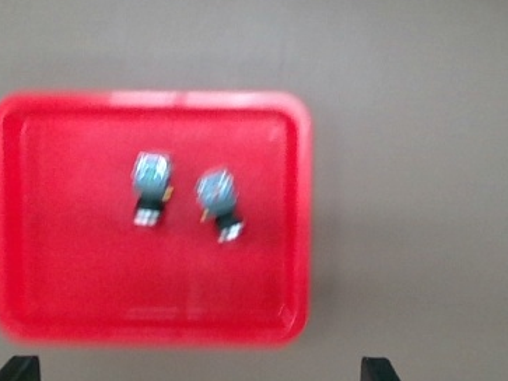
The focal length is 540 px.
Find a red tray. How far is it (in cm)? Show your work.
Location: (81, 276)
Edge pixels: (149, 344), (151, 93)
Size in the image = sqrt((151 - 149)^2 + (344 - 93)^2) = 251 px
Real size ≈ 27.6 cm
Distance = focal length * real size / size in the image = 540 * 27.6 / 251 = 59.4 cm
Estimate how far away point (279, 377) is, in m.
0.623
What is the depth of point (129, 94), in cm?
58.6
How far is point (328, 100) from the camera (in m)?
0.590
